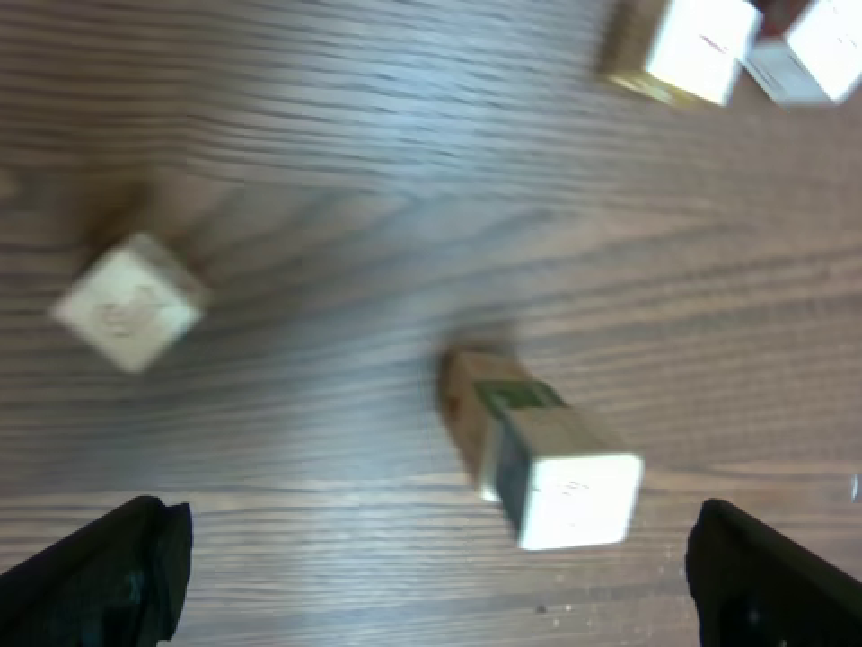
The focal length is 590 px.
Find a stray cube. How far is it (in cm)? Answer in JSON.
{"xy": [135, 302], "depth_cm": 17.5}
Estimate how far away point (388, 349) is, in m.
0.231
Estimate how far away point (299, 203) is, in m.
0.205
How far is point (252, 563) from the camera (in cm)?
25.2
